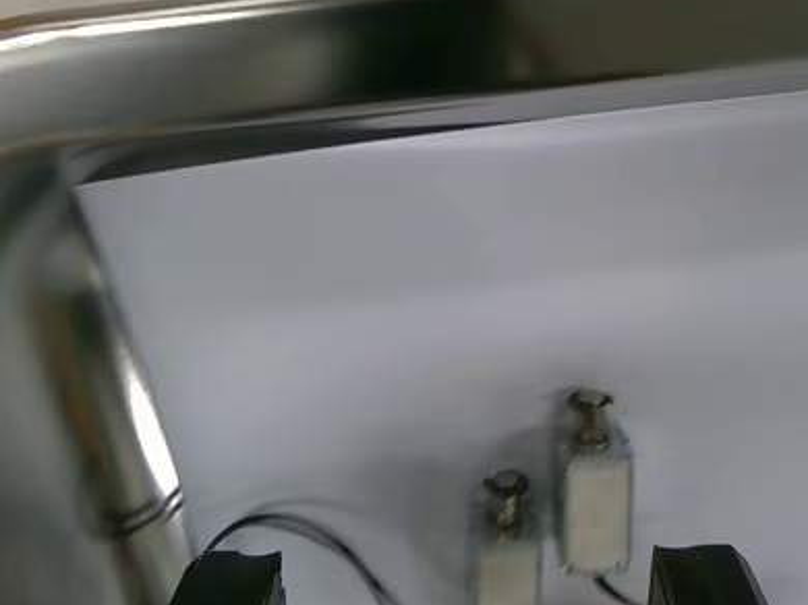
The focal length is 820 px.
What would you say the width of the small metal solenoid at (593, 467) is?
0.5 inches
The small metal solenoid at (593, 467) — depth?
4.9 inches
